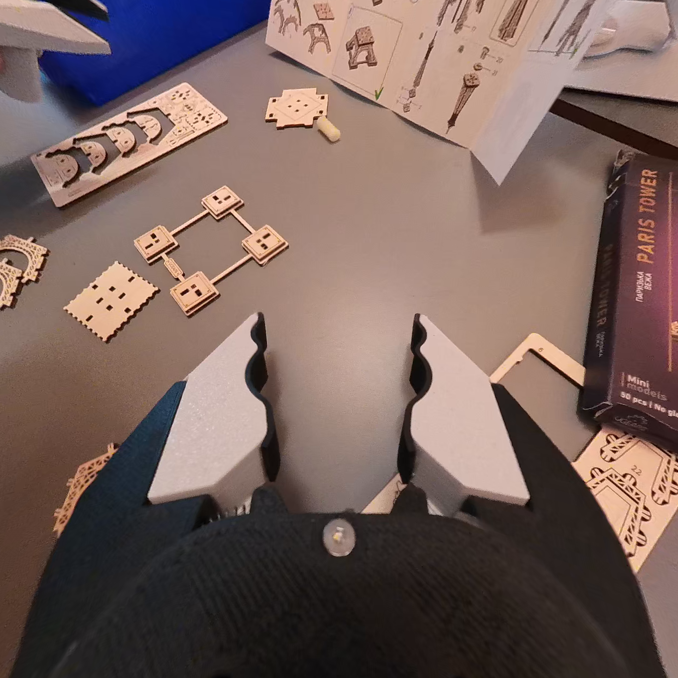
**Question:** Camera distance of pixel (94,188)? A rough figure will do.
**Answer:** ~9 in

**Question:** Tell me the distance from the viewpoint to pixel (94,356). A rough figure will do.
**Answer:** ~7 in

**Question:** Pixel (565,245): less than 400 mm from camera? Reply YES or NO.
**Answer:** YES

